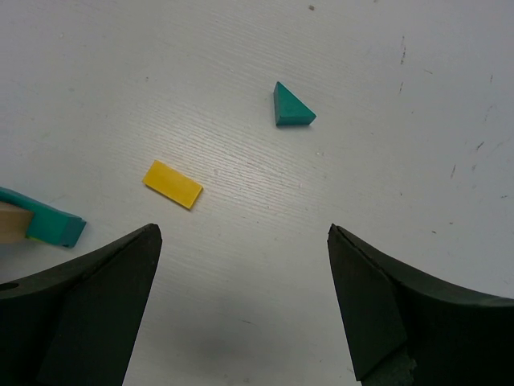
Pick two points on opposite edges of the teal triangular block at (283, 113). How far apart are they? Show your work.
True size ≈ 3.0 cm
Edges: (275, 122), (297, 98)
Size in the image = sqrt((297 - 275)^2 + (122 - 98)^2) = 33 px
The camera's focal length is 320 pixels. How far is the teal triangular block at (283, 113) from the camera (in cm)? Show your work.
Distance = focal length * true size / size in the image = 320 * 3.0 / 33 = 29.1 cm
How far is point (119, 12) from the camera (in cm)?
30.8
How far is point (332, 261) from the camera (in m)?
0.145
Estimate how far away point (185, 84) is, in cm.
30.8
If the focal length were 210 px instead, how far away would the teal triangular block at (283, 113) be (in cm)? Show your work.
Distance = focal length * true size / size in the image = 210 * 3.0 / 33 = 19.1 cm
